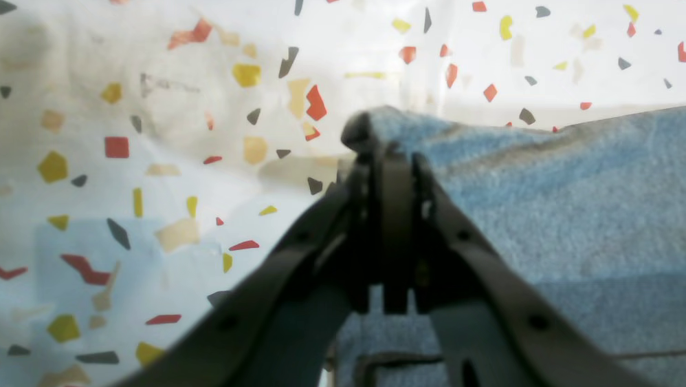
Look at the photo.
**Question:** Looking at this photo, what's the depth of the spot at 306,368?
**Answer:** about 8.2cm

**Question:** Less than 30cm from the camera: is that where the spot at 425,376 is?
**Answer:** yes

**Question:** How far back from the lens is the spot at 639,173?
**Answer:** about 20.0cm

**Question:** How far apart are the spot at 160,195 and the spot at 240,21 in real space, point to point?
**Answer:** about 8.9cm

